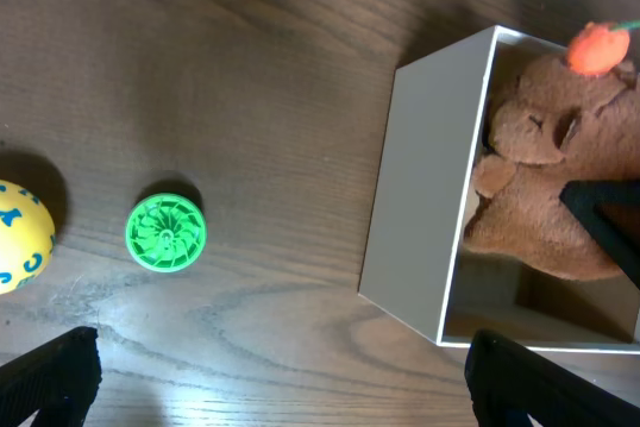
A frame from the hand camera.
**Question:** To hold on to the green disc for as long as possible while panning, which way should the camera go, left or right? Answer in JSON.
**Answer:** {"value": "left"}

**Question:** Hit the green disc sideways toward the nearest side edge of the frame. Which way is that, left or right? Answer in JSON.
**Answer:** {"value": "left"}

